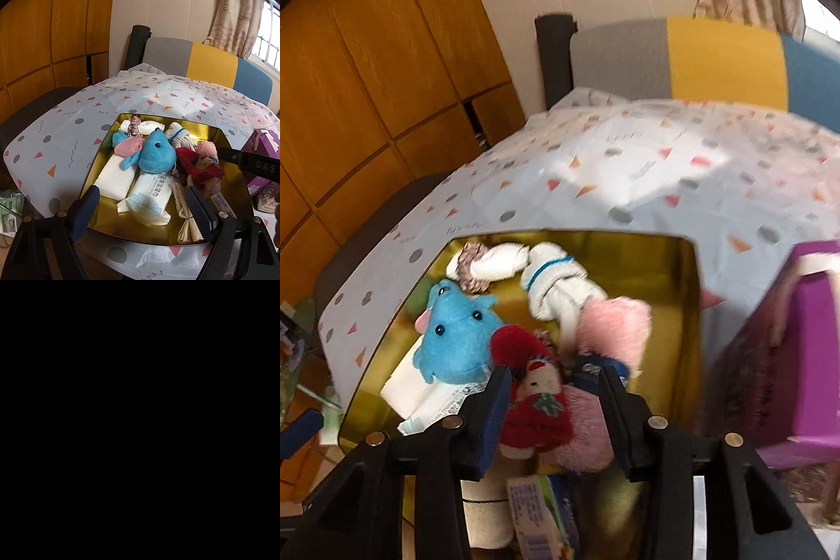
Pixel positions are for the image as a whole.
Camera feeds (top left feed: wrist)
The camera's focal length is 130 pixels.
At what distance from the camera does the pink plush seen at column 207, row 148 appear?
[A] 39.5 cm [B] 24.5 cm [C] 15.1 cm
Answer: [B]
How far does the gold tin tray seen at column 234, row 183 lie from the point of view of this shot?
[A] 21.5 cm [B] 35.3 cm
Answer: [A]
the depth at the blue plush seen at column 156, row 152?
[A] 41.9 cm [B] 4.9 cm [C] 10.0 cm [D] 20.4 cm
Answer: [D]
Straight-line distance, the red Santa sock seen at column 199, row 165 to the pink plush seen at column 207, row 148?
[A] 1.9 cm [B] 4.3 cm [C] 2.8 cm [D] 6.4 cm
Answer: [D]
